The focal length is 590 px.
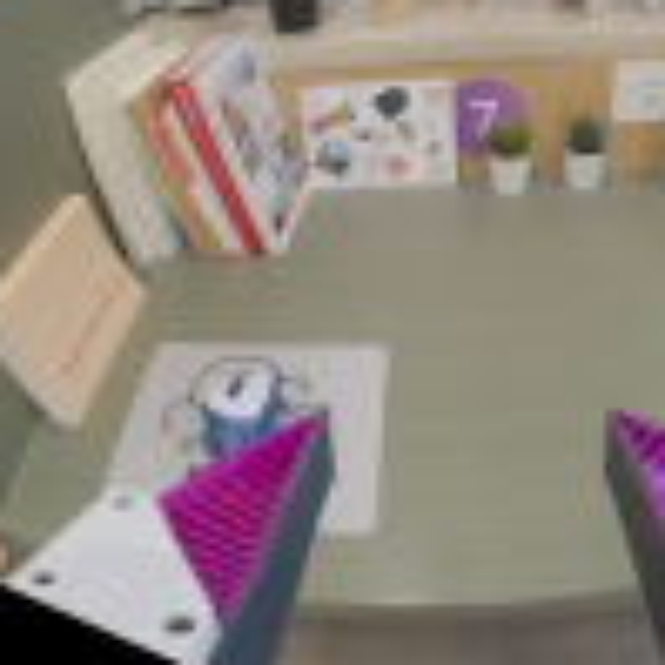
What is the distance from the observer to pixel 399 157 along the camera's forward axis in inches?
30.65

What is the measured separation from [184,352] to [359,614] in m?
0.336

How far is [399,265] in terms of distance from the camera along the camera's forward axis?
2.229ft

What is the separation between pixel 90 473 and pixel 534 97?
69.9 cm

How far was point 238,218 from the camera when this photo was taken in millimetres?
702

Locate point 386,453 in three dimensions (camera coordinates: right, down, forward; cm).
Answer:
(4.3, 10.6, 50.4)

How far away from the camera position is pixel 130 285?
69.5 centimetres

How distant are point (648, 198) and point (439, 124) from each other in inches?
11.91

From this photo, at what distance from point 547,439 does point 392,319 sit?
21.4cm

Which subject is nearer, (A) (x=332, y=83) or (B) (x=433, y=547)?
(B) (x=433, y=547)

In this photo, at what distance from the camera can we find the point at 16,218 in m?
0.547

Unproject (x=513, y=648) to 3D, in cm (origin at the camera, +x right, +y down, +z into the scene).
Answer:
(29.5, 62.4, 96.3)

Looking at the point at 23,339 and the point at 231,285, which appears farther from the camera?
the point at 231,285

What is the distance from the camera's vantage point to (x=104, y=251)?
0.658 meters

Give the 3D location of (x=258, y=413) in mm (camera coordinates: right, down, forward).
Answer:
(-66, 72, 515)

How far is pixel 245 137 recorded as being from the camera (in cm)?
66.8

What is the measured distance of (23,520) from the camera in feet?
1.623

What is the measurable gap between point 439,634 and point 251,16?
115.7 centimetres

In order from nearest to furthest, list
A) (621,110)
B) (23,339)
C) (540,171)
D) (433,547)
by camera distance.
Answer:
(433,547)
(23,339)
(621,110)
(540,171)

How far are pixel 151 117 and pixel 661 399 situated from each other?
61.3cm

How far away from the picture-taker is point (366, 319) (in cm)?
62.7

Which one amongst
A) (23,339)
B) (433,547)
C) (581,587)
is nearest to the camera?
(581,587)

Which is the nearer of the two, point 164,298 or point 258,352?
point 258,352
